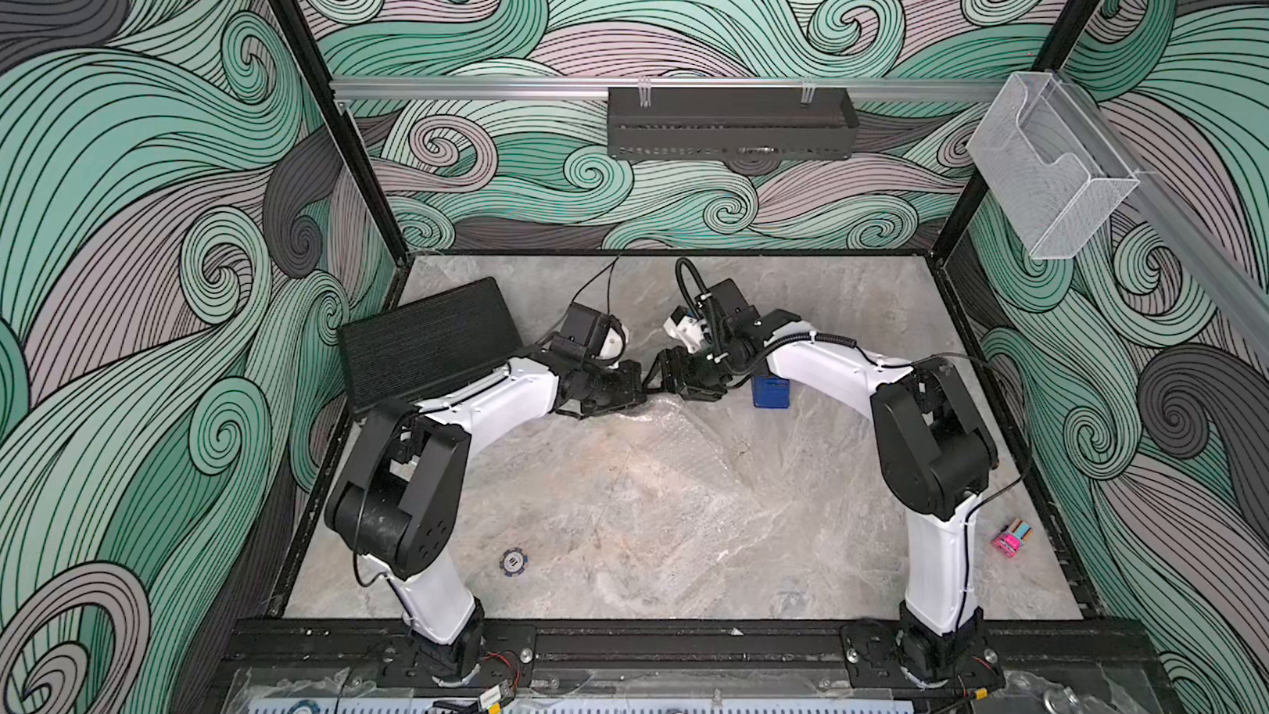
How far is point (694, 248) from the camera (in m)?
1.290
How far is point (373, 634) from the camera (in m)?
0.782
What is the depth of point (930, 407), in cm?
57.9
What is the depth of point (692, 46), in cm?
93.2
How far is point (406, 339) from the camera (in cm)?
102.2
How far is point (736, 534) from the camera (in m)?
0.857
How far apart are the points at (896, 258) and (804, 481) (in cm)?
58.5
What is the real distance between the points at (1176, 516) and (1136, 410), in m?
0.139
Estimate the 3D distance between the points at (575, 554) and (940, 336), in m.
0.787
